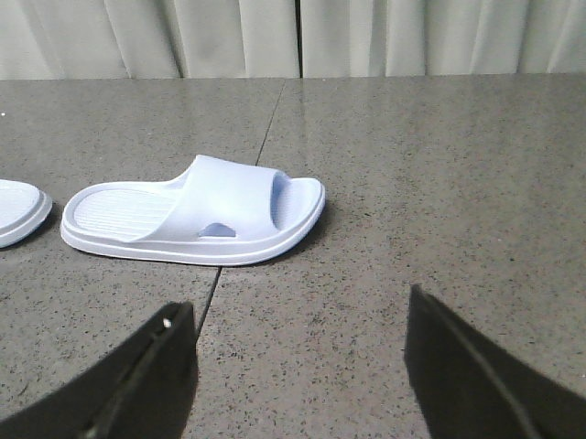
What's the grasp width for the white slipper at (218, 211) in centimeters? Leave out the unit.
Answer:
9.6
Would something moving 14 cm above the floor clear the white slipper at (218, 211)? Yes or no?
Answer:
Yes
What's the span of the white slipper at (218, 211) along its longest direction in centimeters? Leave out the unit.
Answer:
22.7
